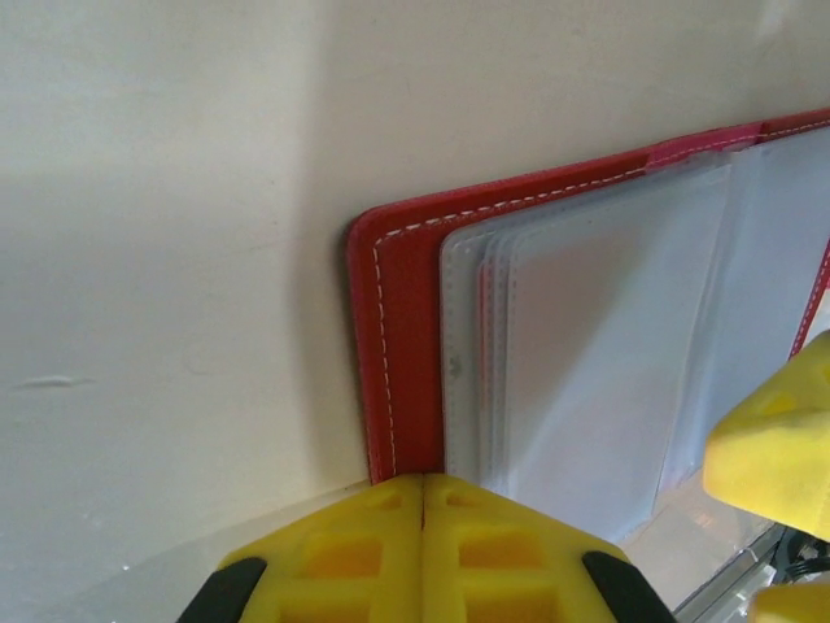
the dark red cover at (396, 239) vertical alignment error from the tool axis, hand camera (m)	up by 0.051
the dark red cover at (396, 239) lateral displacement from the gripper axis (m)	left by 0.004
camera depth of the dark red cover at (396, 239) (m)	0.069
